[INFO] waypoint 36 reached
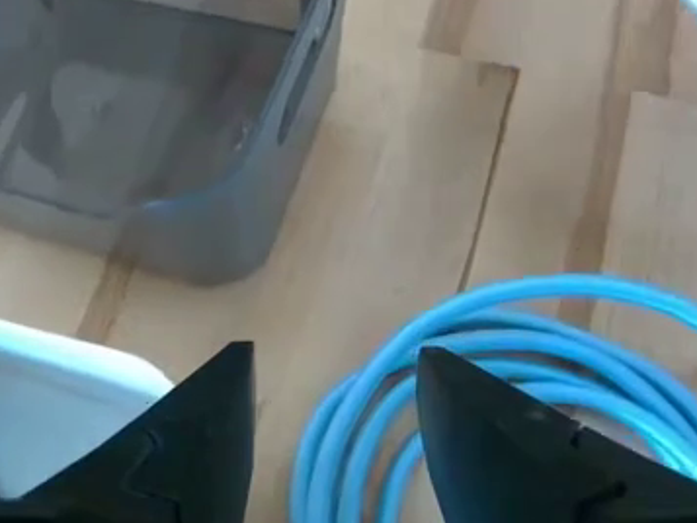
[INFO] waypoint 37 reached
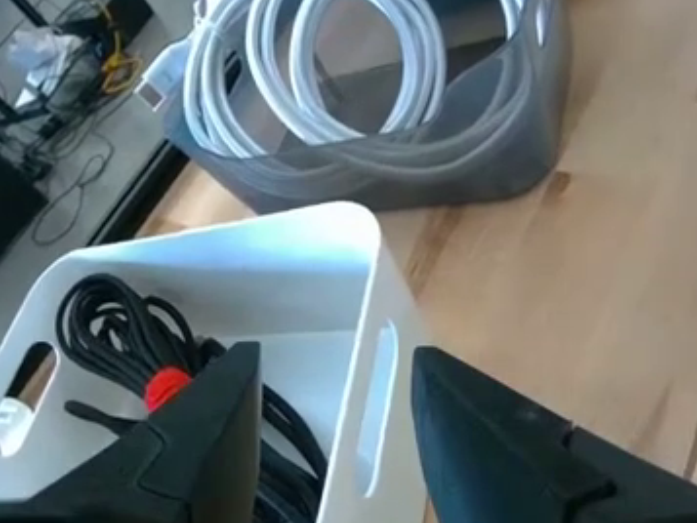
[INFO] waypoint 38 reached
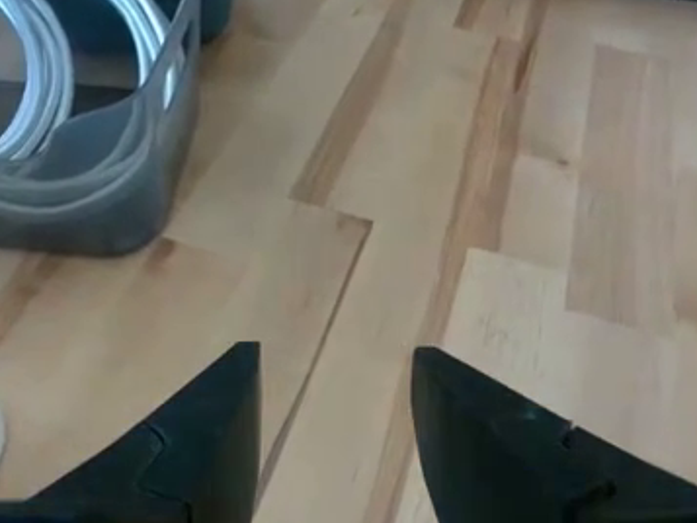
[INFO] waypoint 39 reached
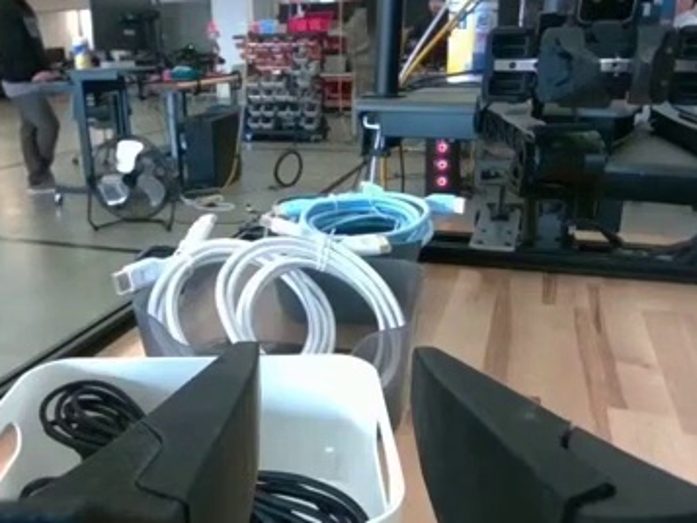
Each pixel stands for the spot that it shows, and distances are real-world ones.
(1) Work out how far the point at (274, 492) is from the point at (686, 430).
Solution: 22.4 centimetres
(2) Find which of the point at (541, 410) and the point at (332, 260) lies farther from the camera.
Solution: the point at (332, 260)
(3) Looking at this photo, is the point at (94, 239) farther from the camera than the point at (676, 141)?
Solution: yes
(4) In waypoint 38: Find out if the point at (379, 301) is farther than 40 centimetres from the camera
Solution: no
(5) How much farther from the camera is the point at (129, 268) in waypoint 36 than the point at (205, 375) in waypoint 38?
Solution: 14.6 centimetres
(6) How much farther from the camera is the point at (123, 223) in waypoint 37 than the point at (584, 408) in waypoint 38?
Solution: 18.6 centimetres
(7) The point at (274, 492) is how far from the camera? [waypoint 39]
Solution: 27.7 centimetres
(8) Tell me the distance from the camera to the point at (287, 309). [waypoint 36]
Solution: 23.1 centimetres
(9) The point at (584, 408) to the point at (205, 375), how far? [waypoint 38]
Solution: 19.2 centimetres
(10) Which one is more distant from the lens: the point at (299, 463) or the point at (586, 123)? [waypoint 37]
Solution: the point at (586, 123)
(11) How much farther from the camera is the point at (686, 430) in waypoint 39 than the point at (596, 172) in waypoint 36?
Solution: 10.3 centimetres
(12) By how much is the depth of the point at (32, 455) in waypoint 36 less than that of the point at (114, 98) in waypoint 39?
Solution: 330.7 centimetres
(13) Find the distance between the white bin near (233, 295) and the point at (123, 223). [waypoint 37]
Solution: 17.2 centimetres
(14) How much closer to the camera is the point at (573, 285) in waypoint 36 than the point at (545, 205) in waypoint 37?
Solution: 7.8 centimetres
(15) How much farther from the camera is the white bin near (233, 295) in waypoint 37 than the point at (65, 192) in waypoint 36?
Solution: 5.2 centimetres
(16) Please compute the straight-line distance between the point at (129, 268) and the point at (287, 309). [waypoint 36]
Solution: 6.4 centimetres
